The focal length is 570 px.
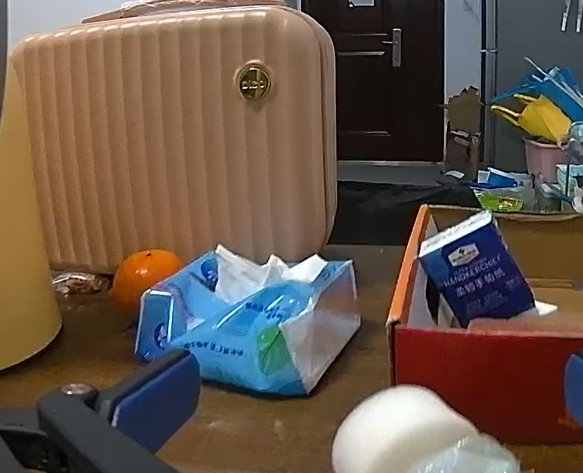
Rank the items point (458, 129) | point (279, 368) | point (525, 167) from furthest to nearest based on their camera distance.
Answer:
point (458, 129), point (525, 167), point (279, 368)

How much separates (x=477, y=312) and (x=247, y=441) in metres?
0.18

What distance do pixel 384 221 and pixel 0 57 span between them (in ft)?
3.40

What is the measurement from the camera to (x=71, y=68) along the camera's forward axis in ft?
1.51

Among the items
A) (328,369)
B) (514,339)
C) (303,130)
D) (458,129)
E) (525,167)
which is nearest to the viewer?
(514,339)

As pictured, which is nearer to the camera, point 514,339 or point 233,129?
point 514,339

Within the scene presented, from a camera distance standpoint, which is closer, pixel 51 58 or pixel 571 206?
pixel 51 58

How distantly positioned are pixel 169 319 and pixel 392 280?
0.22m

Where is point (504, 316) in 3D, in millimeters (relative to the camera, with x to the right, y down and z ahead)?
(143, 56, 370)

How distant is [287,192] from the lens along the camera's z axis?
0.46 m

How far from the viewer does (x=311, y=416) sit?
31.9cm

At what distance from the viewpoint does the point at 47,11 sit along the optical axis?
271.5cm

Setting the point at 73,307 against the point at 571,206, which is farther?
the point at 571,206

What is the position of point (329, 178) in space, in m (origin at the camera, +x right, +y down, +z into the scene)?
(0.034, -0.052, 0.516)

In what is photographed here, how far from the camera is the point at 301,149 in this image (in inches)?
17.67

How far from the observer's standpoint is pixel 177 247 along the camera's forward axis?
492mm

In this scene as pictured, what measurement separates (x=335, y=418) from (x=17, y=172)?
0.27 meters

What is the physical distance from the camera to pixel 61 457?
90 mm

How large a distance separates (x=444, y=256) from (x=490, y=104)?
2592 millimetres

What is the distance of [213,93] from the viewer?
0.44 m

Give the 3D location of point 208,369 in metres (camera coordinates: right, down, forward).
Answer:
(-0.052, 0.081, 0.345)

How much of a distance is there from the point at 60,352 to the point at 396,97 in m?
4.44

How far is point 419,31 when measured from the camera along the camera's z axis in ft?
14.23
